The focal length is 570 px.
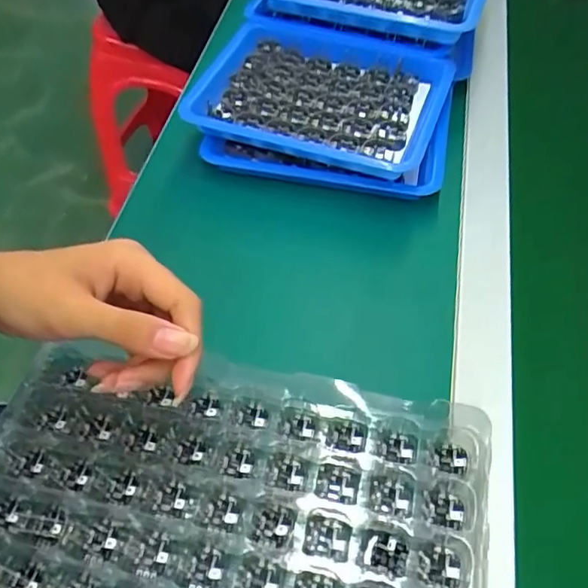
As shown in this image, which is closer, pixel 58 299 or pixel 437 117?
pixel 58 299

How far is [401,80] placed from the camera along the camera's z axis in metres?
0.525

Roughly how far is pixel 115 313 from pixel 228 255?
335 millimetres

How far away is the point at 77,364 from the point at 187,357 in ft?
0.479

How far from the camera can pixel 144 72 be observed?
3.568 ft

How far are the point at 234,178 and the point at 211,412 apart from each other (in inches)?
9.27

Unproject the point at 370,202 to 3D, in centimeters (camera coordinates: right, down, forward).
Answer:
(6.8, -8.2, 51.2)

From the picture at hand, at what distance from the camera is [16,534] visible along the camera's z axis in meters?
0.329

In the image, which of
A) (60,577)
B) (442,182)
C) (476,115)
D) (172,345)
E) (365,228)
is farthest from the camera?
(476,115)

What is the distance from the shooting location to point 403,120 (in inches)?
19.79

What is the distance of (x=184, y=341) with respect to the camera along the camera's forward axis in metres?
0.283

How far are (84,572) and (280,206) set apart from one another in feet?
1.114

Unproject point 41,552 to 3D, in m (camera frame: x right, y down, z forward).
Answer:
(-0.145, 0.149, 0.325)

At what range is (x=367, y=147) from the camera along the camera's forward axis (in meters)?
0.481

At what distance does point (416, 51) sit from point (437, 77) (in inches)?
1.23

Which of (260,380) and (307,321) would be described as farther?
(307,321)

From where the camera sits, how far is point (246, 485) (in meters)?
0.346

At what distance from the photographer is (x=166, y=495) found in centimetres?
34.7

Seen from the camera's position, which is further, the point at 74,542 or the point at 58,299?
the point at 74,542

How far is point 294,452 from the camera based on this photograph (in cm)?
35.0

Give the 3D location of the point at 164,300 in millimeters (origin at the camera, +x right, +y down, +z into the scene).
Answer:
(-67, 4, 293)

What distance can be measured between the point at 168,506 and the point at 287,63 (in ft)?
1.330

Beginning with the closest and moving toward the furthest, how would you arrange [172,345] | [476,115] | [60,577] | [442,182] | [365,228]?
1. [172,345]
2. [60,577]
3. [442,182]
4. [365,228]
5. [476,115]
